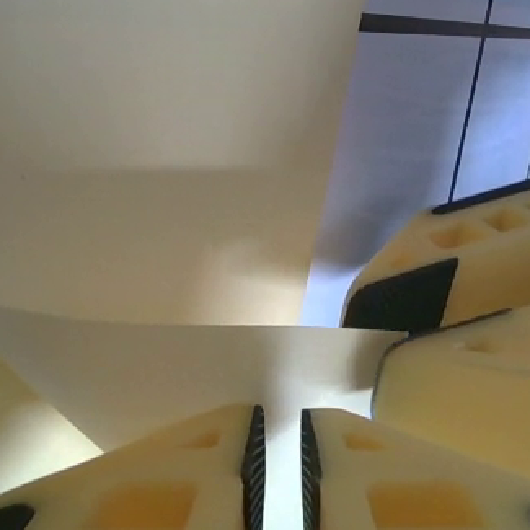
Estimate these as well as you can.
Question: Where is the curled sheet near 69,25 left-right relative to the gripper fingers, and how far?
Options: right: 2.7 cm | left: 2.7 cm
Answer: left: 2.7 cm

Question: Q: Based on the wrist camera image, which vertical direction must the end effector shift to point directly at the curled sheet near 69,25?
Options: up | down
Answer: up

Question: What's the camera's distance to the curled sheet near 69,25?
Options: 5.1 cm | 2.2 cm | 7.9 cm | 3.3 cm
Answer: 7.9 cm

